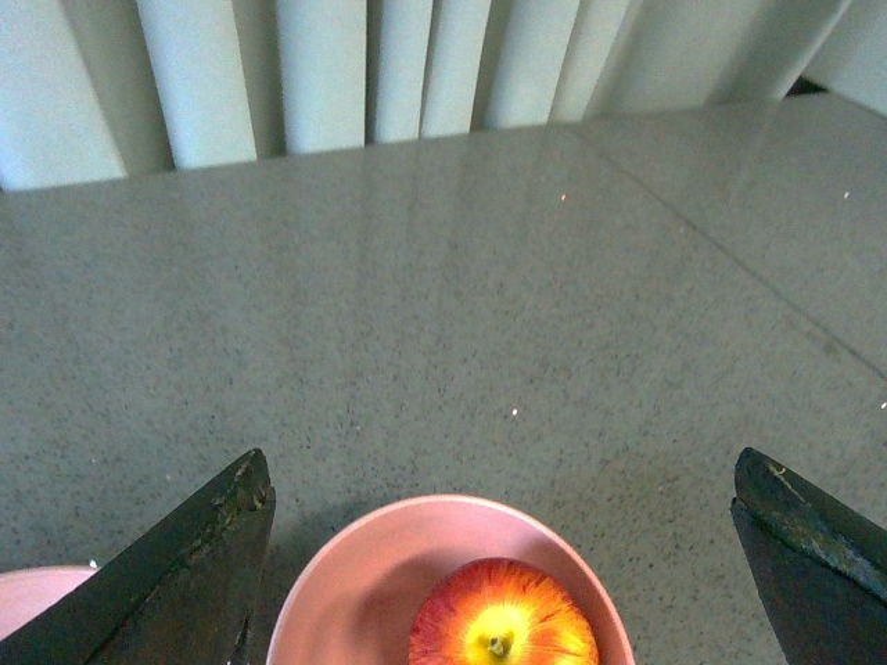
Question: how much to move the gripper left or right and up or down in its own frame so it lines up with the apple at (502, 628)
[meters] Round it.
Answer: Right: 0.01 meters; down: 0.11 meters.

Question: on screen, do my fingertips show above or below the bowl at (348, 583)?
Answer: Above.

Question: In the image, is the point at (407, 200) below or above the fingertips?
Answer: Above.

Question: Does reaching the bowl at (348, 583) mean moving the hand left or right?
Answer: Left.

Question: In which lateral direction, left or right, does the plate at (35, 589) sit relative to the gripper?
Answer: Left.

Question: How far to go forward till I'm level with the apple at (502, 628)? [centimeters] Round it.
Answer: Roughly 4 centimeters.

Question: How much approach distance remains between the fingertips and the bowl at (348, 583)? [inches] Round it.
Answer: Roughly 3 inches.

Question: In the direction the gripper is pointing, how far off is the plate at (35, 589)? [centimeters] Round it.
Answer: Roughly 6 centimeters.

